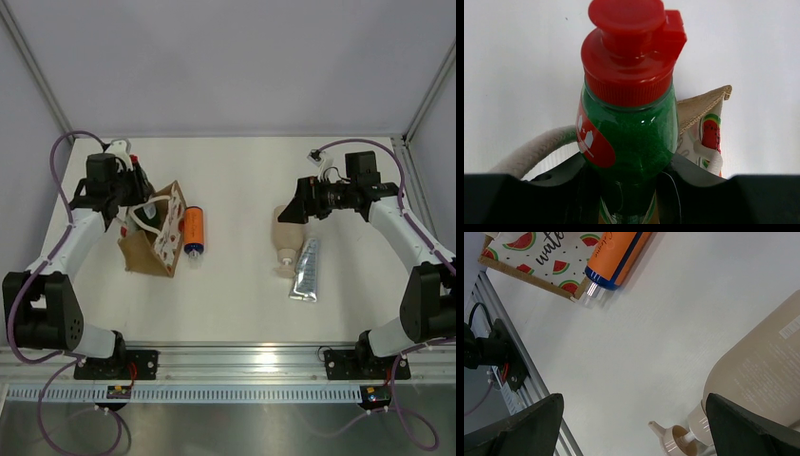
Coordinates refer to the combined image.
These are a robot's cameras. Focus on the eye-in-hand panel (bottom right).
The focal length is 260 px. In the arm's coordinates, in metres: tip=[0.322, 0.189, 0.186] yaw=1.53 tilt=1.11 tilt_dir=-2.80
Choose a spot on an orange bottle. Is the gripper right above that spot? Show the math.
Orange bottle: pixel (624, 243)
Spot straight below the gripper: (727, 396)
Offset right in the image ≈ -0.117 m
Offset up in the image ≈ 0.208 m
Image right, in the arm's axes = (cos(yaw), sin(yaw)) = (cos(1.53), sin(1.53)) = (0.041, 0.999)
Image up, in the arm's axes = (-sin(yaw), cos(yaw)) = (-0.999, 0.041)
Move = offset right * image right + offset up * image up = -0.117 * (0.041, 0.999) + 0.208 * (-0.999, 0.041) = (-0.213, -0.108) m
New position = tip + move = (0.322, 0.189) + (-0.213, -0.108) = (0.109, 0.081) m
Distance to move = sqrt((-0.213)^2 + (-0.108)^2) = 0.239 m
Lined up (within 0.02 m)? 0.239 >= 0.02, so no
